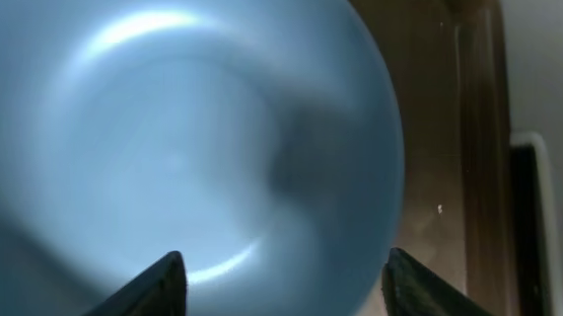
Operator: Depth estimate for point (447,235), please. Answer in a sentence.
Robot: The camera is separated from point (447,235) by 16.0 centimetres.
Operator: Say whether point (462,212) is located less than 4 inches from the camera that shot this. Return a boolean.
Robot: False
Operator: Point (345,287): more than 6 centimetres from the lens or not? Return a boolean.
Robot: True
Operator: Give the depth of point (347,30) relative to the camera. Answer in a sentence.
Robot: In this image, the depth of point (347,30) is roughly 12.6 centimetres.
